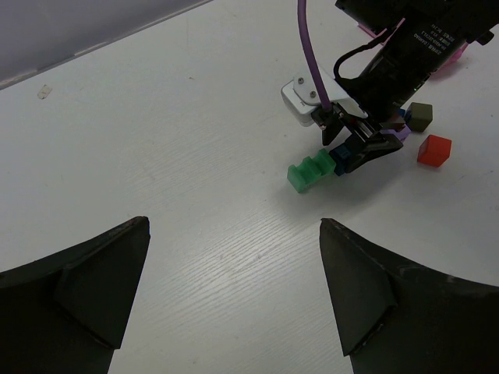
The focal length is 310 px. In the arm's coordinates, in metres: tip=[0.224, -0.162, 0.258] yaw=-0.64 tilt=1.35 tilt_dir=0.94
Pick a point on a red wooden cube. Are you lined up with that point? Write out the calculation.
Red wooden cube: at (433, 153)
Where the gripper would land if lowered vertically: (246, 295)
Offset right in the image ~ 0.252 m
Offset up in the image ~ 0.175 m
Image right, in the arm's axes = (cos(yaw), sin(yaw)) = (cos(-0.64), sin(-0.64)) = (0.802, -0.597)
Image up, in the arm's axes = (-sin(yaw), cos(yaw)) = (0.597, 0.802)
Move = offset right * image right + offset up * image up = 0.252 * (0.802, -0.597) + 0.175 * (0.597, 0.802) = (0.307, -0.010) m
Goal = tip + move = (0.224, -0.162) + (0.307, -0.010) = (0.531, -0.172) m
Distance to move = sqrt(0.307**2 + (-0.010)**2) = 0.307 m
Lined up (within 0.02 m)? 0.307 >= 0.02, so no
